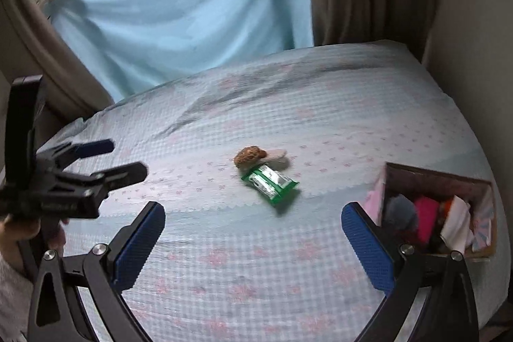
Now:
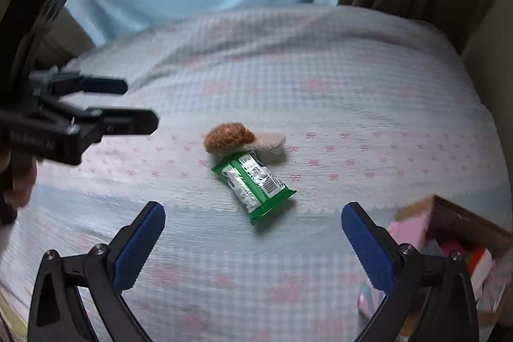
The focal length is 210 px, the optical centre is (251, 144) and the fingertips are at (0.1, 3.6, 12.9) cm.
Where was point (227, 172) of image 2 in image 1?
[253, 178]
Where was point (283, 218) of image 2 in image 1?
[294, 201]
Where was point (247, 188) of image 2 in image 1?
[268, 185]
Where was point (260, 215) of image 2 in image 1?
[278, 200]
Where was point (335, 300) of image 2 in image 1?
[342, 253]
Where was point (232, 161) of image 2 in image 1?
[255, 171]
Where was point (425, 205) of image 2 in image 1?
[382, 171]
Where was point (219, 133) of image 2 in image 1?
[244, 153]
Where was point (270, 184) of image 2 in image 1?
[281, 180]
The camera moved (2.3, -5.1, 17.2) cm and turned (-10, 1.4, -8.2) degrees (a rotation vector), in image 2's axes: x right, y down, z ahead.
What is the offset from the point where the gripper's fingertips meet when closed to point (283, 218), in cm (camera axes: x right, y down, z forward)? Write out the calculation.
Match in image 1: (294, 201)
Lens distortion: small
Without the rotation = (294, 201) rotated by (10, -1.4, 8.2) degrees = (282, 168)
Shift in y = 168 - 218 = -50 px
Pixels from centre = 168 - 144 = 24 px
Depth = (focal length * move down - pixels from centre * move ahead) / shift = (210 * (-5.1) - 24 * 17.2) / (-50) = (-1071 - 412.8) / (-50) = -1483.8 / (-50) = 29.7 cm
Right of the camera: about 4.9 cm
Down from the camera: about 11.0 cm
Offset = (right, down, depth) - fingertips = (4.9, 11.0, 29.7) - (0.1, 3.6, 12.9) = (4.8, 7.4, 16.8) cm
If I closed now, would that point be between the fingertips? no
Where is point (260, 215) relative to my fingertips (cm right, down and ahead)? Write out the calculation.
Match in image 1: (278, 200)
Lens distortion: small
Without the rotation = (278, 200) rotated by (10, -1.4, 8.2) degrees = (267, 165)
Shift in y = 165 - 215 = -50 px
Pixels from centre = 165 - 144 = 21 px
Depth = (focal length * move down - pixels from centre * move ahead) / shift = (210 * (-5.1) - 21 * 17.2) / (-50) = (-1071 - 361.2) / (-50) = -1432.2 / (-50) = 28.6 cm
Right of the camera: about 1.3 cm
Down from the camera: about 10.1 cm
Offset = (right, down, depth) - fingertips = (1.3, 10.1, 28.6) - (0.1, 3.6, 12.9) = (1.2, 6.5, 15.7) cm
If I closed now, would that point be between the fingertips? no
